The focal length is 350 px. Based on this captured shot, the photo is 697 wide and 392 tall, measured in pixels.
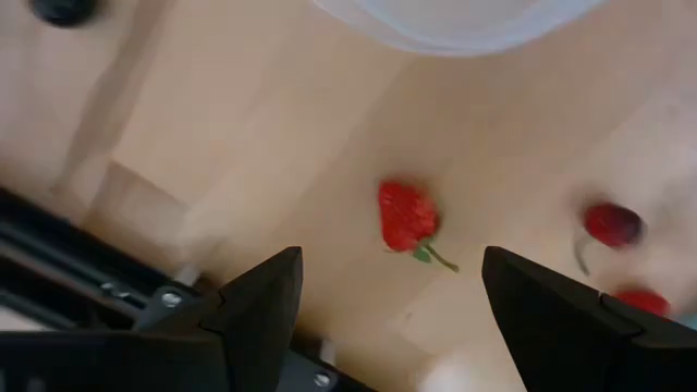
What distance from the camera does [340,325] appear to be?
229 mm

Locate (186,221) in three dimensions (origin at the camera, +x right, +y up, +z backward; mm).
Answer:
(-93, -13, -199)

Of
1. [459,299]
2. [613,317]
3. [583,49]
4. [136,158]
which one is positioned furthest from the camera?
[459,299]

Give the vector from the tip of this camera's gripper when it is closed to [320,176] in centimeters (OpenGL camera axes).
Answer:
(-2.6, 3.1, -7.3)

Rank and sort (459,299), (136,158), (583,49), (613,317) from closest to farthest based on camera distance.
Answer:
(613,317), (583,49), (136,158), (459,299)

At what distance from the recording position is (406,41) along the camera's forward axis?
152mm

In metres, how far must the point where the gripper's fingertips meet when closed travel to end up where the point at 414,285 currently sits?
0.111

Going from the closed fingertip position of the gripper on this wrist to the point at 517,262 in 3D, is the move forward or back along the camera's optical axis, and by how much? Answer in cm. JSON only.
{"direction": "back", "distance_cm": 1.9}

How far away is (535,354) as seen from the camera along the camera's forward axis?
0.266ft

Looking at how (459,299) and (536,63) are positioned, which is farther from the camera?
(459,299)

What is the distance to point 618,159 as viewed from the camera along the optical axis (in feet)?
0.555

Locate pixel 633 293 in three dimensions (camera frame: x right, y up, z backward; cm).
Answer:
(16.5, -5.5, -20.4)

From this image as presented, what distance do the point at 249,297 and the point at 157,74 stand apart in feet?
0.452

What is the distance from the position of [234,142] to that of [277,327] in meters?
0.117

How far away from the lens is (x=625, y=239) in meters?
0.172

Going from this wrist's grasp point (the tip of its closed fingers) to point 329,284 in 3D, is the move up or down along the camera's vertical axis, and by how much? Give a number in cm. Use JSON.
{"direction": "down", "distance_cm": 3.3}

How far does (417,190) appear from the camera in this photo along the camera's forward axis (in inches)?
7.20

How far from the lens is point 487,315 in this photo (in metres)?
0.219

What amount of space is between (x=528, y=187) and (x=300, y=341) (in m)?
0.172

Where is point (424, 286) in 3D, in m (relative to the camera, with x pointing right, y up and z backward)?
(0.044, -0.053, -0.211)

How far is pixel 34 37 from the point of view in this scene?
0.522ft

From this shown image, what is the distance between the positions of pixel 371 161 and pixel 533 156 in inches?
3.10

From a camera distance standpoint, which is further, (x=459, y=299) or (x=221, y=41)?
(x=459, y=299)

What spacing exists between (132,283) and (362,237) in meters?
0.121

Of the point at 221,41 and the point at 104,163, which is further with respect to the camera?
the point at 104,163

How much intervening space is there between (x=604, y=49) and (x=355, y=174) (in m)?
0.122

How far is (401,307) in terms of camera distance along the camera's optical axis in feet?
0.720
